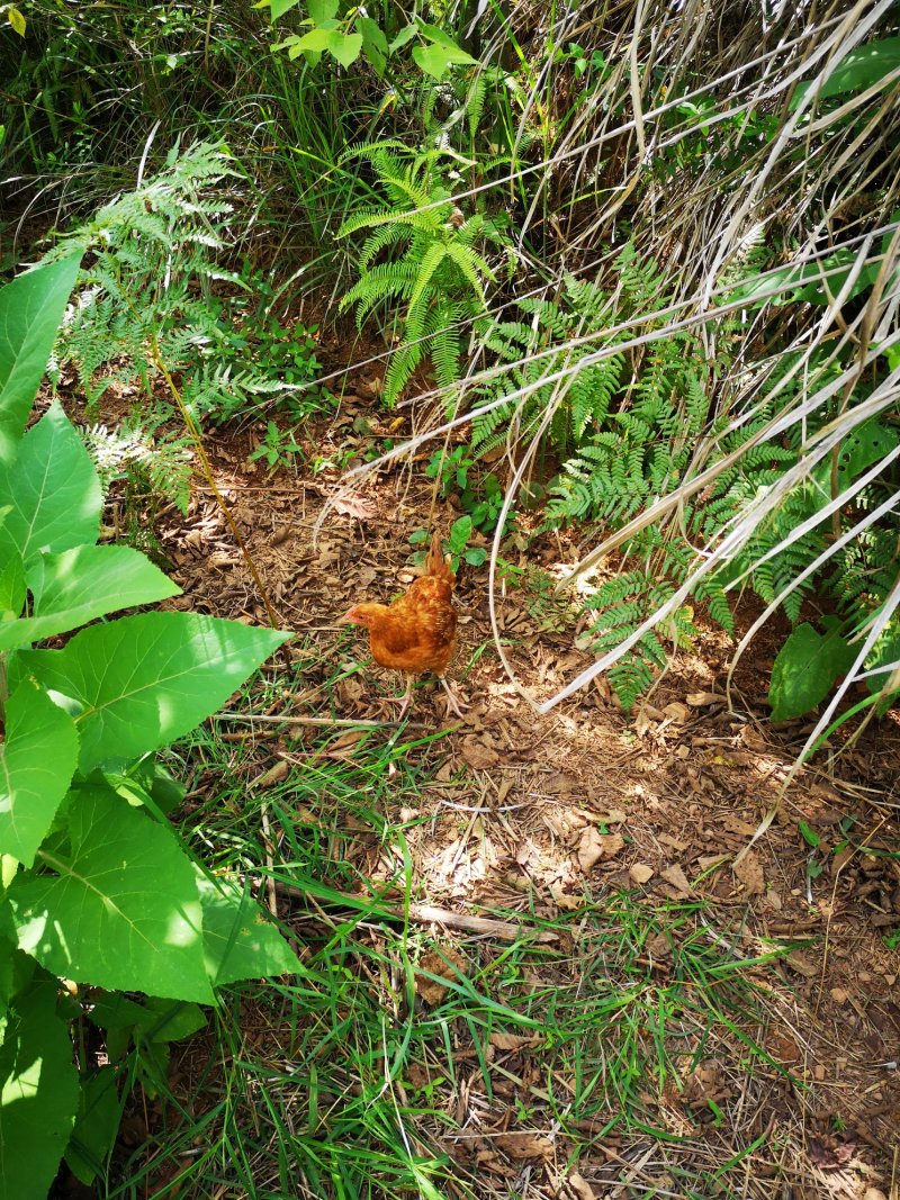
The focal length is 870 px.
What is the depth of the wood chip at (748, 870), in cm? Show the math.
Endpoints: (741, 857), (762, 892)
Real size ~ 10.3 cm
Size in the image = sqrt((762 - 741)**2 + (892 - 857)**2) = 41 px
Distance from the camera = focal length * real size / size in the image = 870 * 10.3 / 41 = 218.6 cm
